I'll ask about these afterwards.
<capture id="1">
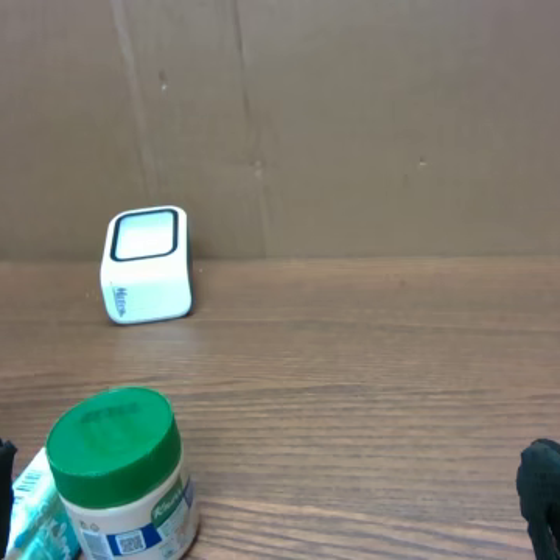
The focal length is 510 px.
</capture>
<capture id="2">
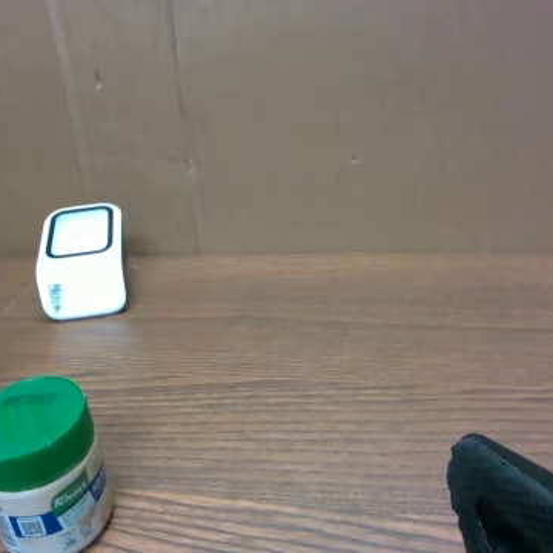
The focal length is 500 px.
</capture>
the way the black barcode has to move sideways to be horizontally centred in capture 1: right.
